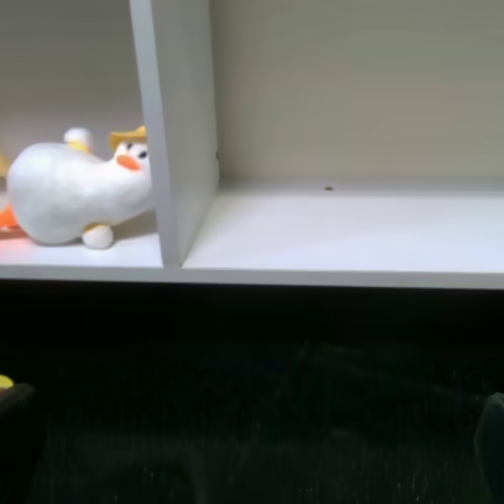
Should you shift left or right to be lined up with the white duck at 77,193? Left.
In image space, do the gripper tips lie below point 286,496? No.
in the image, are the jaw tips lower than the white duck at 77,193 Yes.
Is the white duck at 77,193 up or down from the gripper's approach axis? Down.
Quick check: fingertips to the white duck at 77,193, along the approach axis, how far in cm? Approx. 24.0 centimetres.
